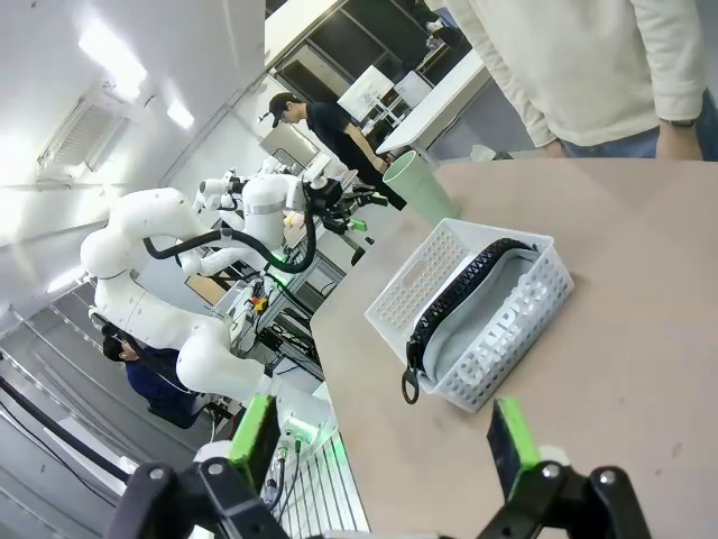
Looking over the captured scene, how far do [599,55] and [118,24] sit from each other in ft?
8.139

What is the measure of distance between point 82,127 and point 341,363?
2.717 metres

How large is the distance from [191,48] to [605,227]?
11.713 feet

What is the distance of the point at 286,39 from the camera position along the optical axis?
513.3 cm

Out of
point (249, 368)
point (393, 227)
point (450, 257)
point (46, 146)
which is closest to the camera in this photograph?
point (450, 257)

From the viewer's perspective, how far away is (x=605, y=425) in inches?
11.51

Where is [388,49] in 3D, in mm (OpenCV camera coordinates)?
(412, -3288, 5250)

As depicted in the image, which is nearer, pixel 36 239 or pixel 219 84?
pixel 36 239

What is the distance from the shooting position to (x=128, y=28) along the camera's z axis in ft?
6.184

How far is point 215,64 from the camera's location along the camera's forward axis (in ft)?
12.086

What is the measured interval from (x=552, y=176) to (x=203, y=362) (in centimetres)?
76.6

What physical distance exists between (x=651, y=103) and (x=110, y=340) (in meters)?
2.659

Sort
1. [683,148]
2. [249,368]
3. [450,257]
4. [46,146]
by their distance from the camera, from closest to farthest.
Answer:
[683,148] < [450,257] < [249,368] < [46,146]

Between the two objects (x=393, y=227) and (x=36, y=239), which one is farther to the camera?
(x=36, y=239)

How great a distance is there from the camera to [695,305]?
278 millimetres

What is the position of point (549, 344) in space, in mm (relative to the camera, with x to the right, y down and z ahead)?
(207, 72, 410)

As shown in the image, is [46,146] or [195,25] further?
[195,25]

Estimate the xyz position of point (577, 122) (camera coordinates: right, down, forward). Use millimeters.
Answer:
(366, -261, 586)

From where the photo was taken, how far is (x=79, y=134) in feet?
7.488

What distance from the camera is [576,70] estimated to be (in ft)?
1.609

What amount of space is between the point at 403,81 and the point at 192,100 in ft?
8.574

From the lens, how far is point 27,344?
2696mm

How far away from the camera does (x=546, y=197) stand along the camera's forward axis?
0.592 m
